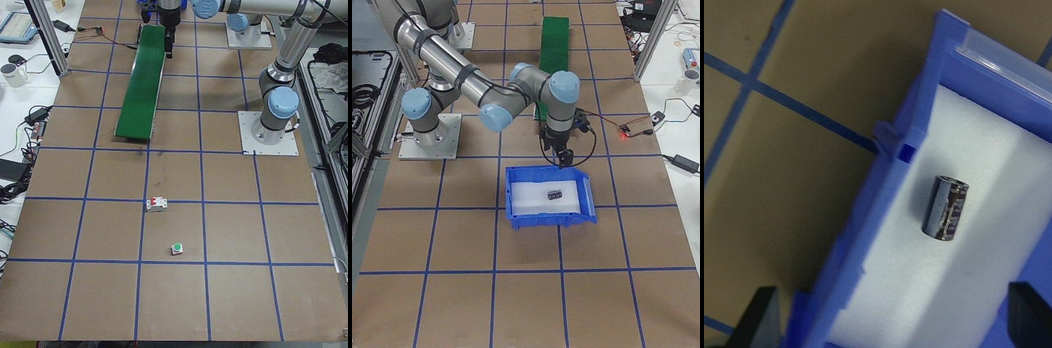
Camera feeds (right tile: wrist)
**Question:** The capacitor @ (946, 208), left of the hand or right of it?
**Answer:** right

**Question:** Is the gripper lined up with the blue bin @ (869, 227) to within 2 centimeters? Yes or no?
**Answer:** yes

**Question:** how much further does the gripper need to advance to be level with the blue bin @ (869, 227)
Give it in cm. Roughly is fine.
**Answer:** 9 centimeters

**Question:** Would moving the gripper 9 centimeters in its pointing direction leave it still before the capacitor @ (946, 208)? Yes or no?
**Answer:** yes

